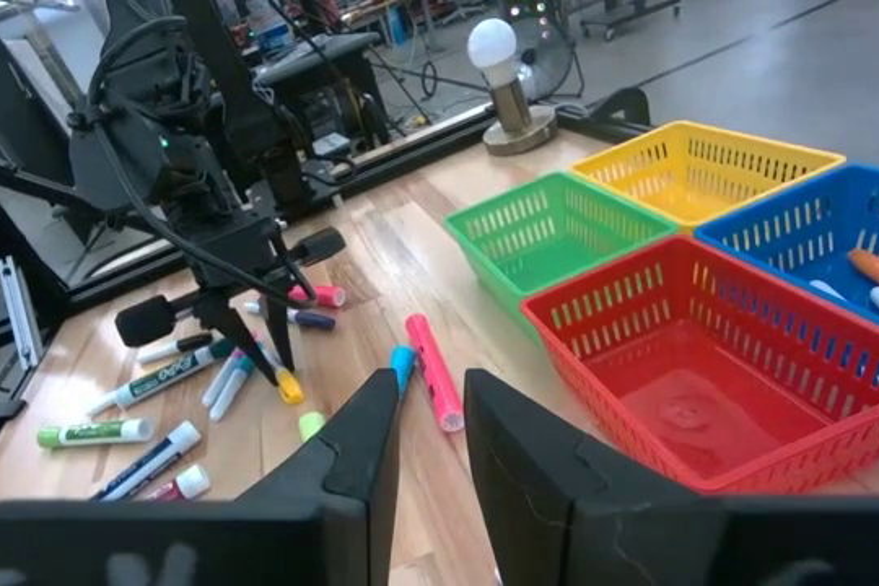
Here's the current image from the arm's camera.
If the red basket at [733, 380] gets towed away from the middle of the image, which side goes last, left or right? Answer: Left
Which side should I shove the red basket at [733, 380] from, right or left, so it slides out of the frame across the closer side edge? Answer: Left
